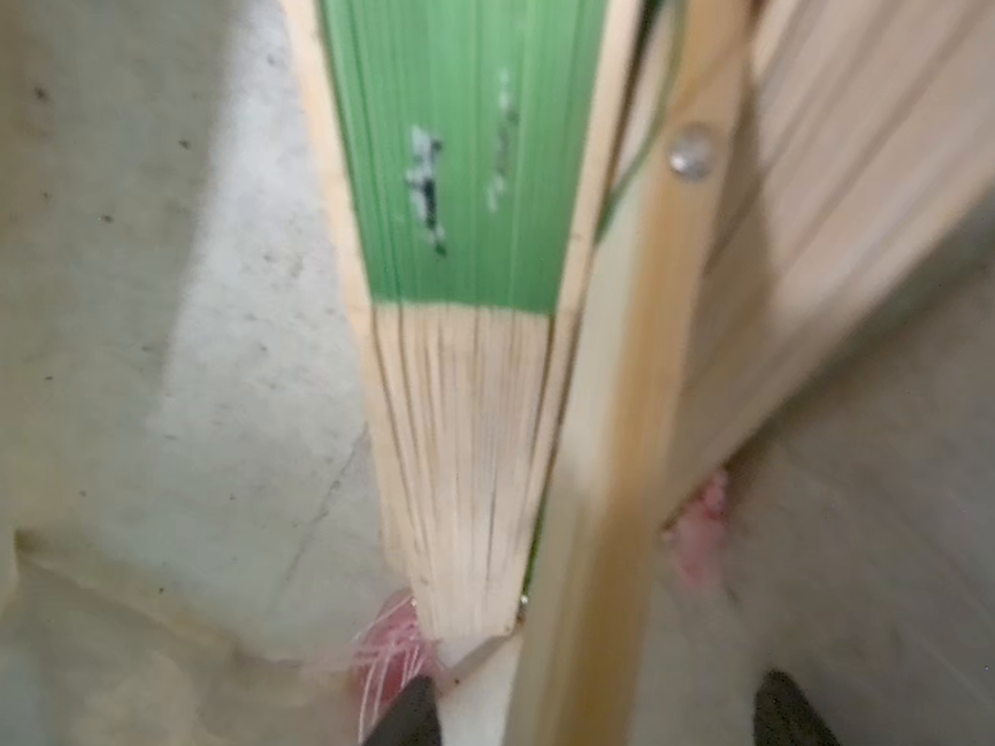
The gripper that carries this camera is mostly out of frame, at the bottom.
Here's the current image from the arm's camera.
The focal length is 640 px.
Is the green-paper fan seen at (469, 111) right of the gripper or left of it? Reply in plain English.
Relative to the gripper, the green-paper fan seen at (469, 111) is on the left.
